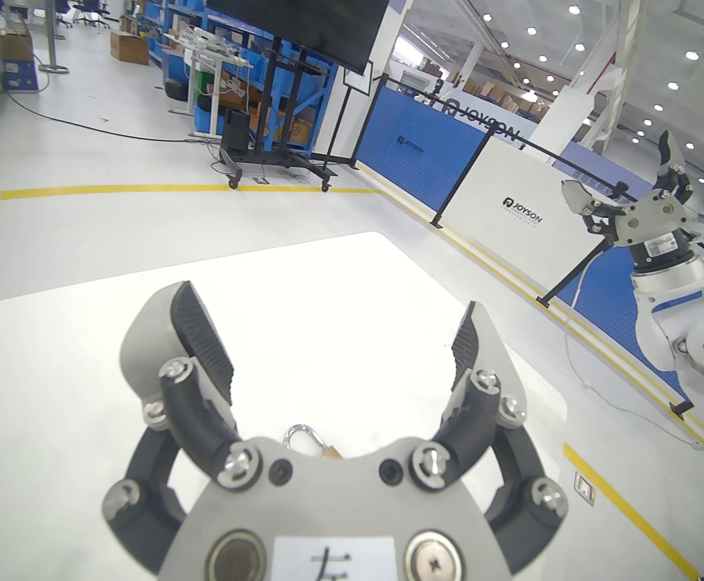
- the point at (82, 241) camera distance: 1.189 m
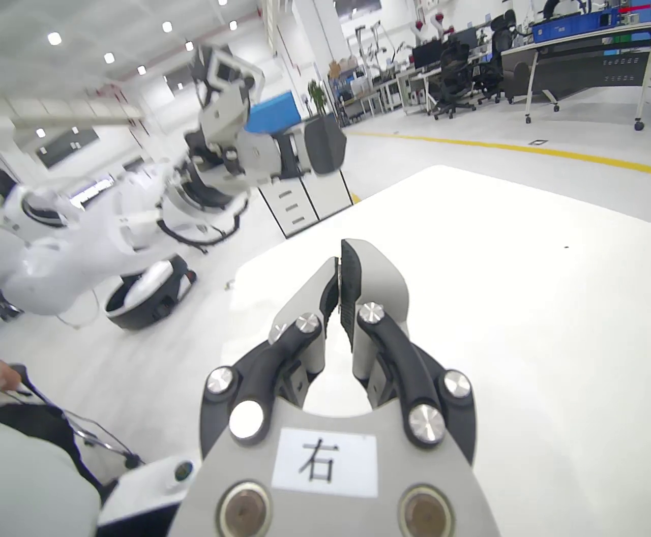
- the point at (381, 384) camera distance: 0.076 m
